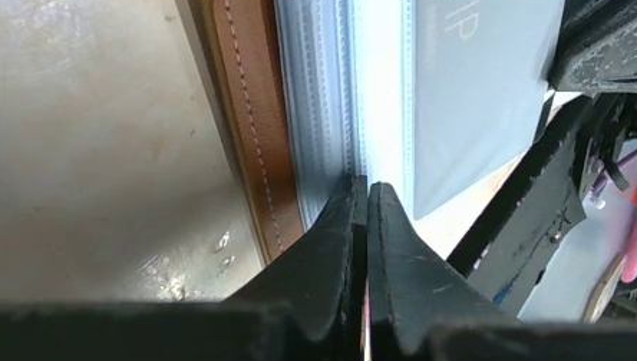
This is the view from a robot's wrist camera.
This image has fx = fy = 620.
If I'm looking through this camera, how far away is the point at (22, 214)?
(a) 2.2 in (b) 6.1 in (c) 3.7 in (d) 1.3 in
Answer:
c
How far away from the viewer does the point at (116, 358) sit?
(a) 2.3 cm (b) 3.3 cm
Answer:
b
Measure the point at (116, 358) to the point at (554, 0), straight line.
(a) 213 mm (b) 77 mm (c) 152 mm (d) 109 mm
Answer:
c
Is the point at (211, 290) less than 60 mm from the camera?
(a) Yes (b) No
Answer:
b
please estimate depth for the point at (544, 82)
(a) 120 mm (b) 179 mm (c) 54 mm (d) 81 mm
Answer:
b
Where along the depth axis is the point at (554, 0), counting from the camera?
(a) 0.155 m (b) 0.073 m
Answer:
a
